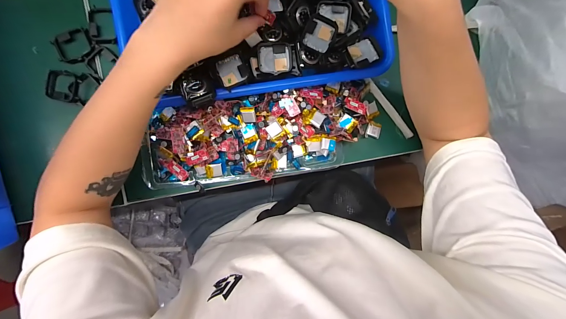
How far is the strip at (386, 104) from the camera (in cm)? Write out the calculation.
Endpoints: (366, 79), (411, 137)
Actual size ≈ 10.1 cm
Size in the image = √((411 − 366)² + (137 − 79)²) = 73 px
Focal length ≈ 260 px
Depth = focal length × actual size / size in the image = 260 × 10.1 / 73 = 36.0 cm
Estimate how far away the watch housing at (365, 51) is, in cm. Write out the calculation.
Endpoints: (348, 60), (376, 46)
Actual size ≈ 4.0 cm
Size in the image = √((376 − 348)² + (60 − 46)²) = 31 px
Depth = focal length × actual size / size in the image = 260 × 4.0 / 31 = 33.5 cm
